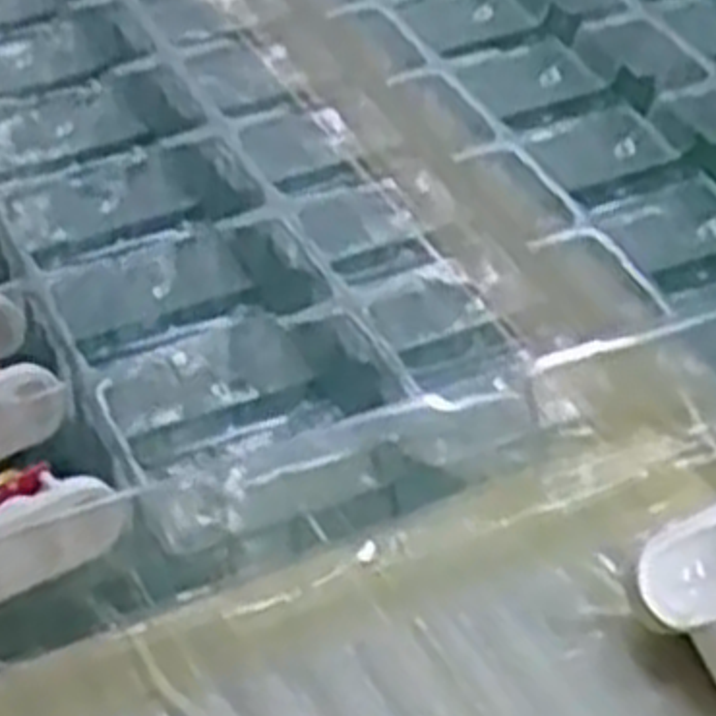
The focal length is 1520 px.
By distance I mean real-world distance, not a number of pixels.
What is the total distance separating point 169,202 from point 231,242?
1.98 inches

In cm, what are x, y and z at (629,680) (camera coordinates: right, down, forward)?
(6.1, 7.2, 34.1)

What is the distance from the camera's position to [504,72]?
1.605 ft

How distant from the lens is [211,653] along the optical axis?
343 millimetres

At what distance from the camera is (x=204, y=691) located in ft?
1.10

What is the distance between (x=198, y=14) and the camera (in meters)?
0.54

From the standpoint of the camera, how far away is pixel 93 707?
32.4cm

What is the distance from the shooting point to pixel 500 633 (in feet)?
1.14

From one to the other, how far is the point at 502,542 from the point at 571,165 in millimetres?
153

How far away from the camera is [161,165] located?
0.46m

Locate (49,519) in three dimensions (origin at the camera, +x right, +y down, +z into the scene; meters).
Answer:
(-0.069, 0.036, 0.335)

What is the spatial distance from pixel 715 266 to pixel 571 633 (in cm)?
14.5

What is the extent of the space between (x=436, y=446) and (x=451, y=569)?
3.7 cm

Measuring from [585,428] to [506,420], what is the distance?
2.3cm

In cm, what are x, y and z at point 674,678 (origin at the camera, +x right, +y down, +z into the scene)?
(7.1, 7.2, 34.1)

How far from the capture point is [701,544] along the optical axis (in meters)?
0.35

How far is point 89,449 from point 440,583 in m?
0.09

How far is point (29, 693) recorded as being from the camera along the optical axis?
32.6 centimetres
